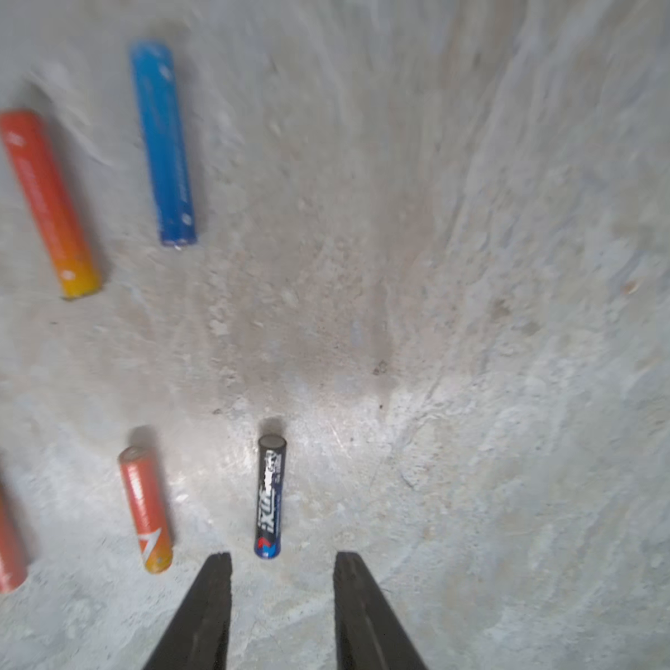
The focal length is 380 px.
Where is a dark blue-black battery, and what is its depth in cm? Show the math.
Position in the image: (271, 445)
Endpoints: (268, 558), (272, 434)
Apparent size = sqrt((272 - 268)^2 + (558 - 434)^2) = 124 px
Real size: about 4.5 cm
Distance from the camera = focal length * real size / apparent size = 380 * 4.5 / 124 = 13.8 cm
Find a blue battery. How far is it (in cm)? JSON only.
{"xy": [151, 57], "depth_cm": 9.1}
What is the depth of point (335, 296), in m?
0.120
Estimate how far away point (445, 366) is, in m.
0.130
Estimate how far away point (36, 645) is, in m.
0.154
